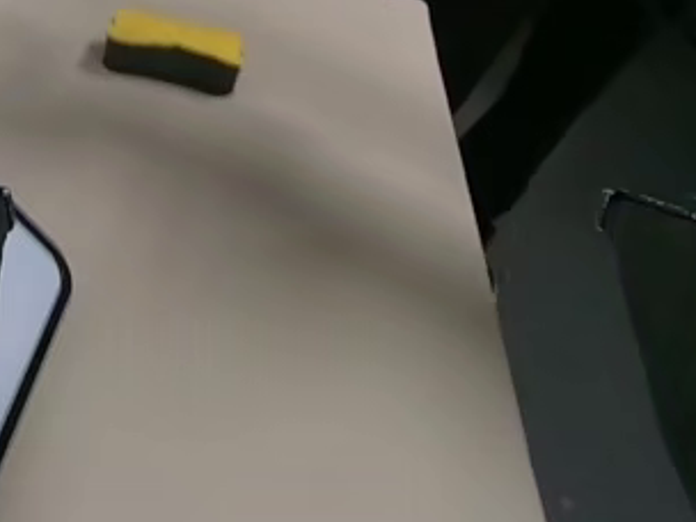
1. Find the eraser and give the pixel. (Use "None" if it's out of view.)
172,46
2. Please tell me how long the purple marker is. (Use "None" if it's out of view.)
None
